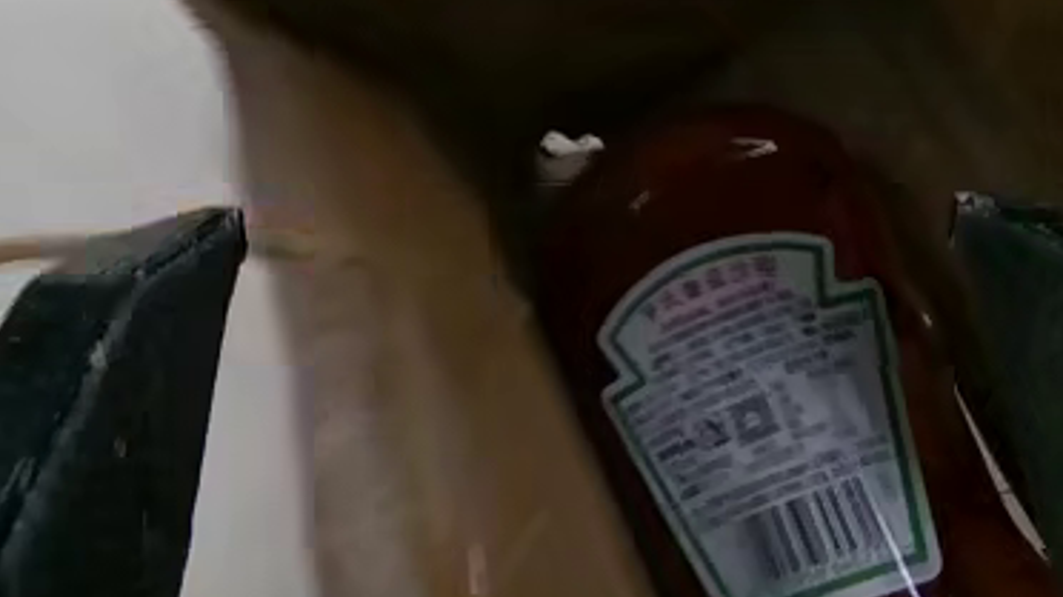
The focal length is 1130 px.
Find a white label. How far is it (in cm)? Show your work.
Pixel: (755, 401)
Edges: (641, 471), (899, 385)
Size in pixels = sqrt((899 - 641)^2 + (471 - 385)^2) = 272 px
True size ≈ 4.1 cm
Distance = focal length * true size / size in pixels = 1130 * 4.1 / 272 = 17.0 cm
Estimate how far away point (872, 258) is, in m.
0.178
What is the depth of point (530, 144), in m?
0.216
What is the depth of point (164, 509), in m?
0.078
